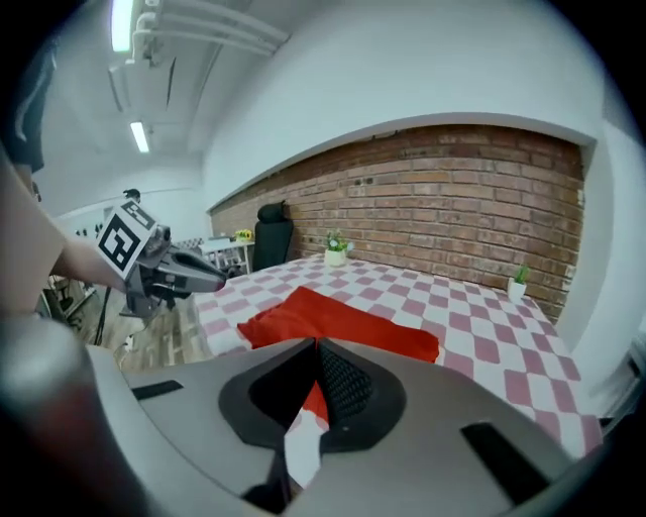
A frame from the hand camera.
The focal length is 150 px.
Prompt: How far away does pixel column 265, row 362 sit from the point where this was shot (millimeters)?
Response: 72 millimeters

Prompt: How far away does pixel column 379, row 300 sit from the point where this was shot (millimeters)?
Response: 456 millimeters

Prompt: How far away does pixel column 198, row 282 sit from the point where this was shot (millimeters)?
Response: 186 millimeters

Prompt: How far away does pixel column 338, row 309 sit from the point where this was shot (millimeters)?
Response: 367 millimeters

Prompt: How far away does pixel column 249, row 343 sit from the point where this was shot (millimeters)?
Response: 293 millimeters

